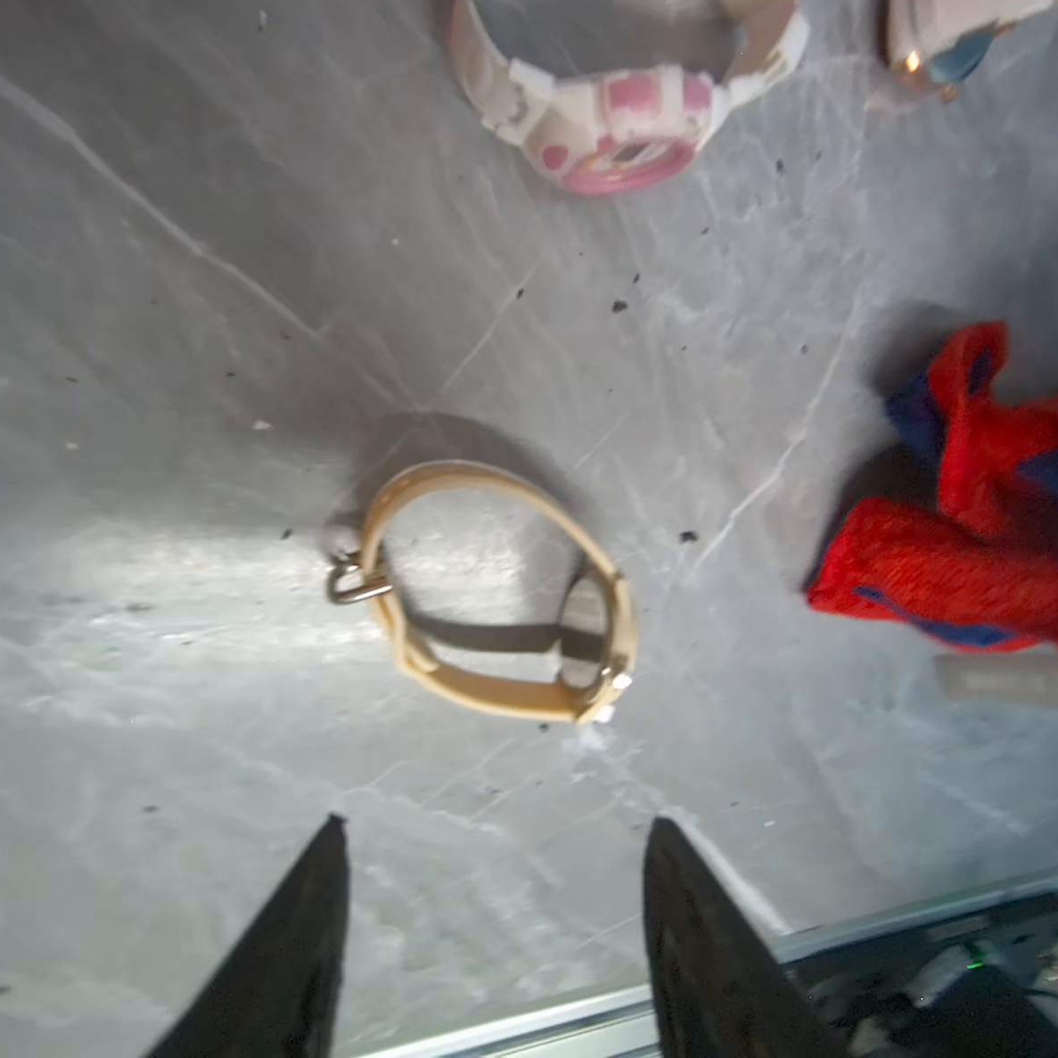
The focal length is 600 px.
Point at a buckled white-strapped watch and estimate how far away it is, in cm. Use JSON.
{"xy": [613, 131], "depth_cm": 10.5}
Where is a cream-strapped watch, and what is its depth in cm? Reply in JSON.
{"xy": [571, 699], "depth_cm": 16.7}
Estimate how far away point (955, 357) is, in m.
0.161
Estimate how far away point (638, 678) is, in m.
0.191
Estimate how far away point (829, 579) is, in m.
0.189
